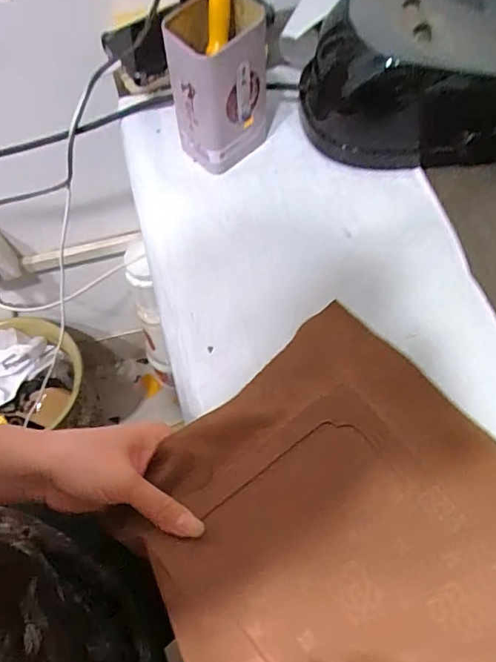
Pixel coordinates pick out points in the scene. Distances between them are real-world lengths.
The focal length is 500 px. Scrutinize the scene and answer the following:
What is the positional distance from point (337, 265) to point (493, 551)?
0.843ft

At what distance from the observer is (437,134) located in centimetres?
48.3

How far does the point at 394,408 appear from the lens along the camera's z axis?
1.227ft

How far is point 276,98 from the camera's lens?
528mm

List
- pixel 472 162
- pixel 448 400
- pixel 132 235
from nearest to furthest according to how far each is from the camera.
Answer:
pixel 448 400
pixel 472 162
pixel 132 235

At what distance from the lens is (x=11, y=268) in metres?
0.806

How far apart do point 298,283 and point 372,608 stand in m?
0.265

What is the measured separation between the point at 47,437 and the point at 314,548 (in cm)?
19.9

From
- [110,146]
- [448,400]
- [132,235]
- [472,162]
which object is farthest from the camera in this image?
[132,235]

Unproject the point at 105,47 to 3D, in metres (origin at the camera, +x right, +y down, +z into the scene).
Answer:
(-0.138, -0.266, 0.530)

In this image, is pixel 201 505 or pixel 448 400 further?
pixel 448 400

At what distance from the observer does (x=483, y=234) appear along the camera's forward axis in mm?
473

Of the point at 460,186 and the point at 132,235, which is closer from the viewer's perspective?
the point at 460,186

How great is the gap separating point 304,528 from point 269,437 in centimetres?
6.9

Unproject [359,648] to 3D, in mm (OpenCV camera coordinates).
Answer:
(73, 208, 299)

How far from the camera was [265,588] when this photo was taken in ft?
1.033

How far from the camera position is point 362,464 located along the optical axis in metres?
0.351

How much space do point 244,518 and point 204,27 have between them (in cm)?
42.0

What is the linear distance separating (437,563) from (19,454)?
293 mm

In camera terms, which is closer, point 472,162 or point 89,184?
point 472,162

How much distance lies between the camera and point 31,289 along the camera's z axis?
2.979ft

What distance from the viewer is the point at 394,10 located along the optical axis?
46.5cm

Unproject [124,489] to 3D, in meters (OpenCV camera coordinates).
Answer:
(-0.081, 0.105, 0.312)
